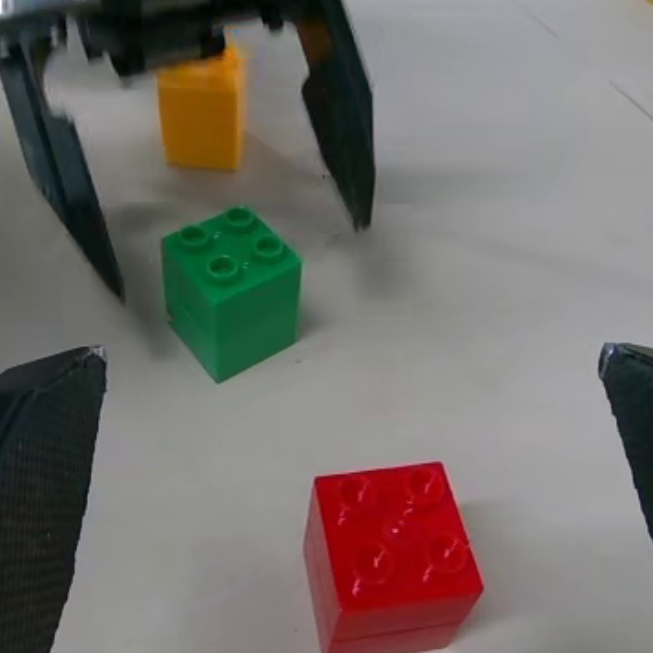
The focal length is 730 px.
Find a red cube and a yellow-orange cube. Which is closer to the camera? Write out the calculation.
Red cube: at (394, 579), depth ~ 13.5 cm
Yellow-orange cube: at (199, 95), depth ~ 25.3 cm
Depths: 13.5 < 25.3
Answer: red cube
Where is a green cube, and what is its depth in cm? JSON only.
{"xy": [228, 272], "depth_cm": 19.3}
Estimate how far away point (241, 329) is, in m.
0.199
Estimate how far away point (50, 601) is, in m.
0.076
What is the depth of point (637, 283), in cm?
25.2
